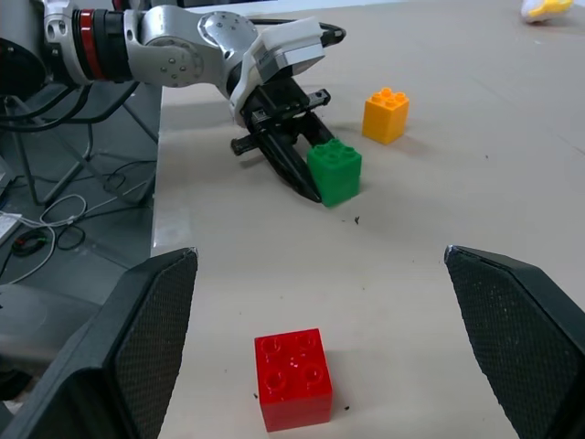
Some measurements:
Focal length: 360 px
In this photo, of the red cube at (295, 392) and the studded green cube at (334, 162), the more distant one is the studded green cube.
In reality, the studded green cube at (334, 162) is 3.8 centimetres wide.
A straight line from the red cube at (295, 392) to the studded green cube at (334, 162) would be 16.6 centimetres long.
